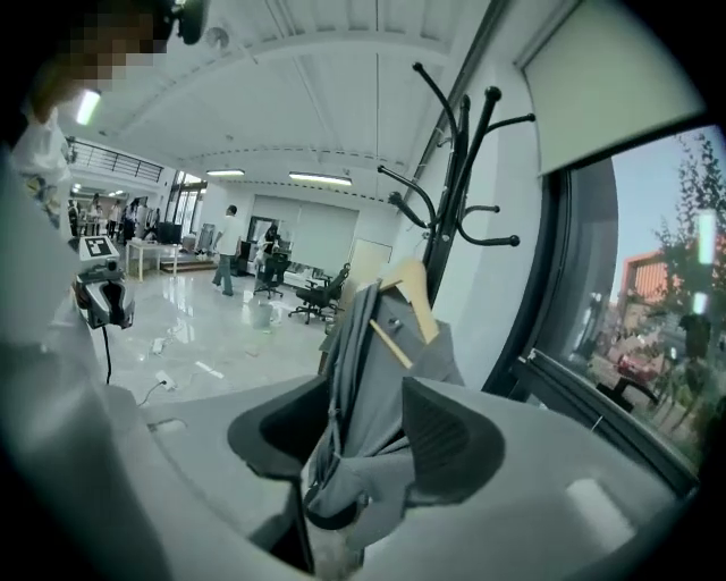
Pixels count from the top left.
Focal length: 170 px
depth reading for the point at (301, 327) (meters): 2.59
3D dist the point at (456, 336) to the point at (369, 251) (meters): 3.60
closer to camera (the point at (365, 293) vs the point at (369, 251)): point at (365, 293)
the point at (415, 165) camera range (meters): 2.03
